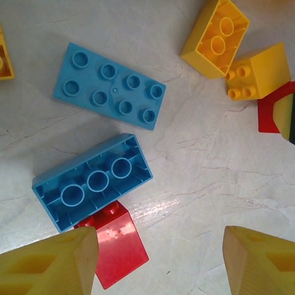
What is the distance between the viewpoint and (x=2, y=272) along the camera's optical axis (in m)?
0.062

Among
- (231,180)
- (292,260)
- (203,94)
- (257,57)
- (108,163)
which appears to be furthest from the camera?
(231,180)

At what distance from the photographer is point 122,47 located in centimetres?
16.3

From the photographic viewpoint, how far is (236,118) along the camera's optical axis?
0.696 ft

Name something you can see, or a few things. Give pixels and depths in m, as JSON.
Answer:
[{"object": "flat blue plate", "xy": [109, 86], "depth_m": 0.143}, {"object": "blue brick", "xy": [91, 180], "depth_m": 0.146}]

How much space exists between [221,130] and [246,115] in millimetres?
33

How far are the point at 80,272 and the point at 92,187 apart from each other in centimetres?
7.1

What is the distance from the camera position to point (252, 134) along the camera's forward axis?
0.222 meters

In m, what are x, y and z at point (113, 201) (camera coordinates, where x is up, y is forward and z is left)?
(-0.033, 0.148, 0.021)

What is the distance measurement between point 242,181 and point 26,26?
0.206 metres

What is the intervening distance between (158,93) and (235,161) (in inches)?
4.21

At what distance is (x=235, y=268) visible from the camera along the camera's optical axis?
0.257 feet

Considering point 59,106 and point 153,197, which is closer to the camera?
point 59,106

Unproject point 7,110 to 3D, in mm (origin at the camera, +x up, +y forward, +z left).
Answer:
(21, 140, 79)

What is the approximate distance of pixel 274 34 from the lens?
0.220m

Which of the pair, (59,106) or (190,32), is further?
(190,32)

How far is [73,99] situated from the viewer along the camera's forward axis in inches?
5.32

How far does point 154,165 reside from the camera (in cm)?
18.3
